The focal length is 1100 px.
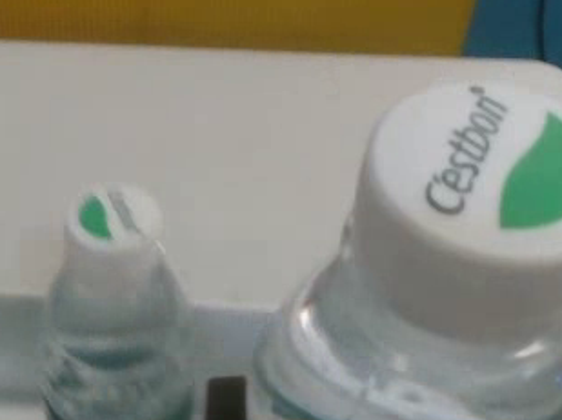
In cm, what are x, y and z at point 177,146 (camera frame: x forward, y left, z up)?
(67.7, 6.4, 4.0)

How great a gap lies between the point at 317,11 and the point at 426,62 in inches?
12.51

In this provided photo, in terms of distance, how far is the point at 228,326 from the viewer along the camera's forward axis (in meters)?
0.481

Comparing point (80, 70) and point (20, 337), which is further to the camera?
point (80, 70)

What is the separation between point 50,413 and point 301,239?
0.240m

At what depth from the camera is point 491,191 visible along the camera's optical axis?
0.136m

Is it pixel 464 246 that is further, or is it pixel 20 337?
pixel 20 337

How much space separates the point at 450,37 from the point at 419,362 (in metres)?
0.985

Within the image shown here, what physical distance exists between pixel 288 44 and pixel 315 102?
0.378 metres

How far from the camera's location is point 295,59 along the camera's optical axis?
751mm

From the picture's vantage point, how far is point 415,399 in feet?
0.479

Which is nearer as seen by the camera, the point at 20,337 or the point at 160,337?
the point at 160,337

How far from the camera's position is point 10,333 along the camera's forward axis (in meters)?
0.497

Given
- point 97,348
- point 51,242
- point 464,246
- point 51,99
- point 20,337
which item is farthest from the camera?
point 51,99

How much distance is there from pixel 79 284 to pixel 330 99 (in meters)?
0.377

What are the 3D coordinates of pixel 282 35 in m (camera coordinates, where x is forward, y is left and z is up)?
(1.078, -0.001, 0.170)

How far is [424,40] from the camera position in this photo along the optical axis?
1.099 m

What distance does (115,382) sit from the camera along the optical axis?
0.391m

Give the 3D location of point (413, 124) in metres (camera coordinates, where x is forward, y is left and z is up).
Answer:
(0.142, -0.017, 0.011)

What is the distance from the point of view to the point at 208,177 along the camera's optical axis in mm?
658

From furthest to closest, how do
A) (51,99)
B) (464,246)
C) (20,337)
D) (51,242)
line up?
(51,99) → (51,242) → (20,337) → (464,246)

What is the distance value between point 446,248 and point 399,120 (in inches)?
0.78

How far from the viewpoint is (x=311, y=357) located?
0.153 meters
